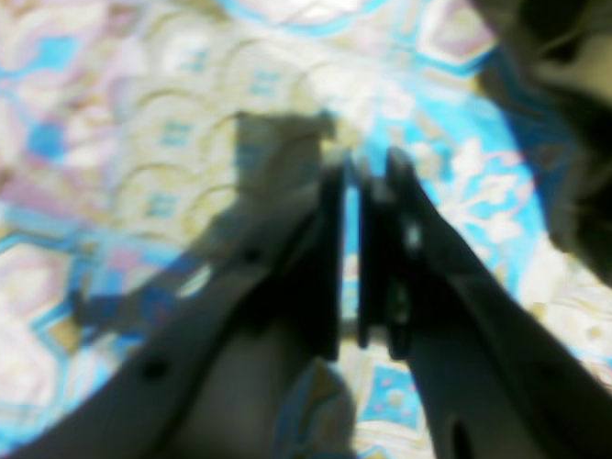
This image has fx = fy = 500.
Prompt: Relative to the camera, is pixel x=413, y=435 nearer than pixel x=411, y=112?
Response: no

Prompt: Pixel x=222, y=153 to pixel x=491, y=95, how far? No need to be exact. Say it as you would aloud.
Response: four inches

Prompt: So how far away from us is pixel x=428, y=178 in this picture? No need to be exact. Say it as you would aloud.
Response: eight inches

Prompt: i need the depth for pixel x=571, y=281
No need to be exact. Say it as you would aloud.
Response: eight inches

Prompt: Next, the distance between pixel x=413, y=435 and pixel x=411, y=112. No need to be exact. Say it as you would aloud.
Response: six inches

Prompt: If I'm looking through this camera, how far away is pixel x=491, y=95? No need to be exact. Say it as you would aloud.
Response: eight inches

